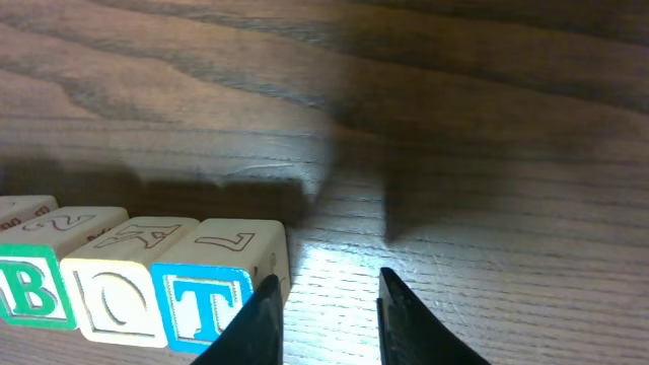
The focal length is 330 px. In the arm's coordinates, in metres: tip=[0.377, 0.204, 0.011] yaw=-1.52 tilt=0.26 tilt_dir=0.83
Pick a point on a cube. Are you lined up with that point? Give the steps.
Cube: pixel (213, 268)
Where the gripper would land: (331, 268)
Gap right in the image ≈ -0.026 m
Gap up in the image ≈ 0.013 m
Image right, in the arm's axes = (cos(yaw), sin(yaw)) = (cos(-1.52), sin(-1.52)) = (0.051, -0.999)
Image up, in the arm's axes = (-sin(yaw), cos(yaw)) = (0.999, 0.051)
Move = gap right × image right + gap up × image up = -0.026 × (0.051, -0.999) + 0.013 × (0.999, 0.051) = (0.012, 0.027) m
Target = tip + move = (0.377, 0.204) + (0.012, 0.027) = (0.389, 0.231) m
Length of the move = √(0.012² + 0.027²) = 0.030 m
Lined up (within 0.02 m)? 0.030 ≥ 0.02, so no
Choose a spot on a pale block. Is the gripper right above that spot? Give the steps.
Pale block: pixel (21, 207)
Where the gripper would land: (331, 268)
Gap right in the image ≈ -0.109 m
Gap up in the image ≈ 0.019 m
Image right, in the arm's axes = (cos(yaw), sin(yaw)) = (cos(-1.52), sin(-1.52)) = (0.051, -0.999)
Image up, in the arm's axes = (-sin(yaw), cos(yaw)) = (0.999, 0.051)
Move = gap right × image right + gap up × image up = -0.109 × (0.051, -0.999) + 0.019 × (0.999, 0.051) = (0.013, 0.110) m
Target = tip + move = (0.377, 0.204) + (0.013, 0.110) = (0.390, 0.314) m
Length of the move = √(0.013² + 0.110²) = 0.111 m
Lined up (within 0.02 m)? 0.111 ≥ 0.02, so no
